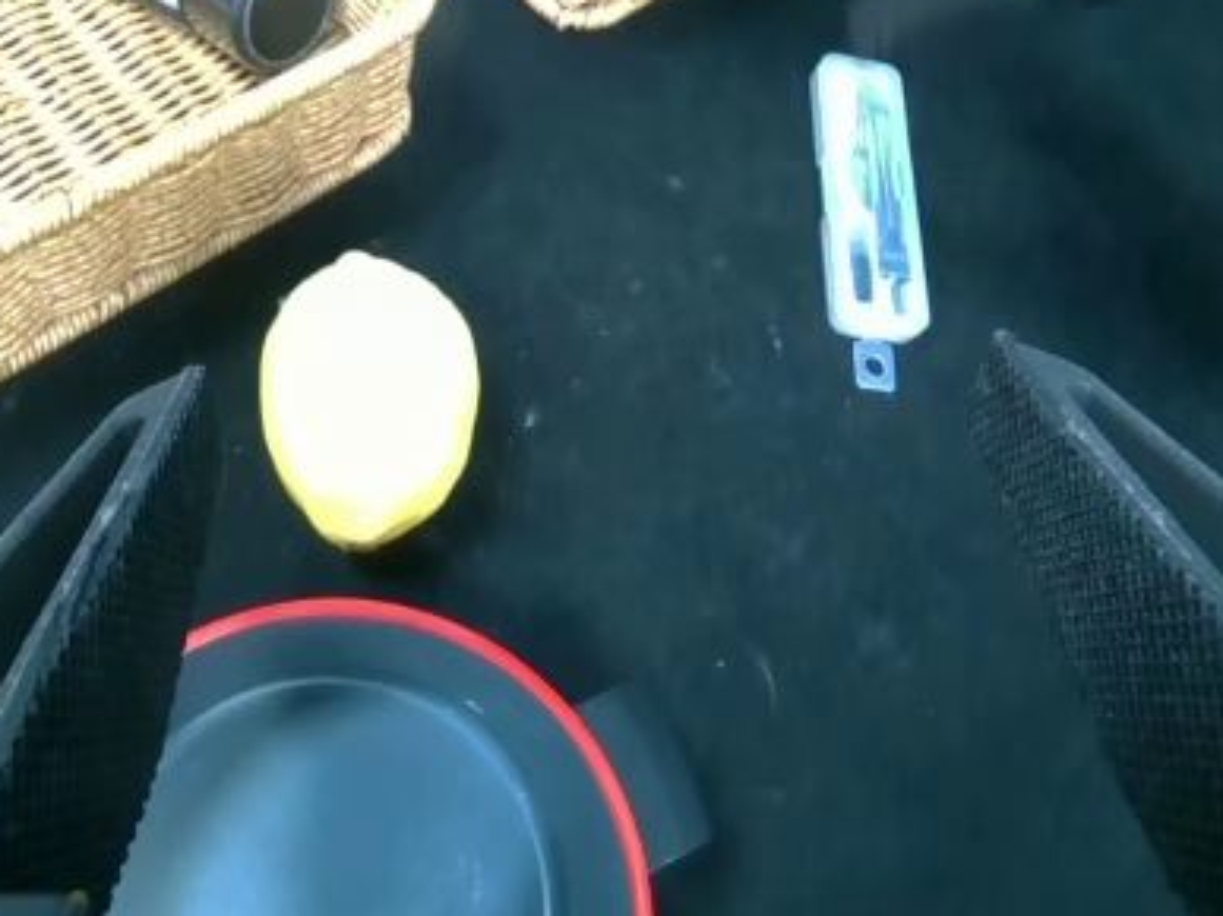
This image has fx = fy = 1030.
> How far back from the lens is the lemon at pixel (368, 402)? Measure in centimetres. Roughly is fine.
About 28 centimetres.
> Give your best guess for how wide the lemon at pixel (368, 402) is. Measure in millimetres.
About 62 millimetres.
